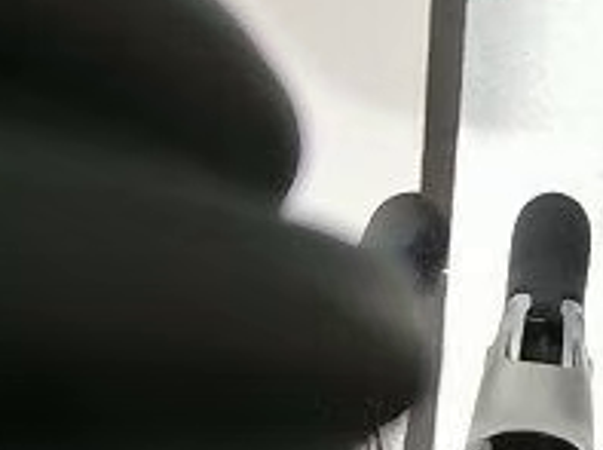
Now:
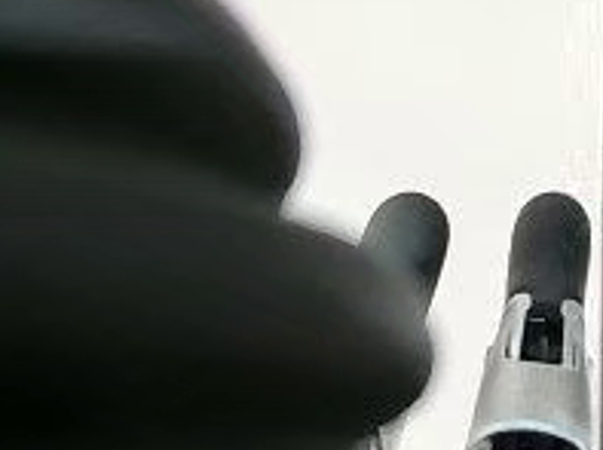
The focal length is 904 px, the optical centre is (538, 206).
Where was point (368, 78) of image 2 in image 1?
out of view
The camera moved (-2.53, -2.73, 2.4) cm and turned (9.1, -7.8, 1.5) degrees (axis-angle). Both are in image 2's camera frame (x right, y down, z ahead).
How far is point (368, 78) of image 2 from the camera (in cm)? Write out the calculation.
In image 1: out of view, so can't triangulate
Depth ≈ 35.9 cm
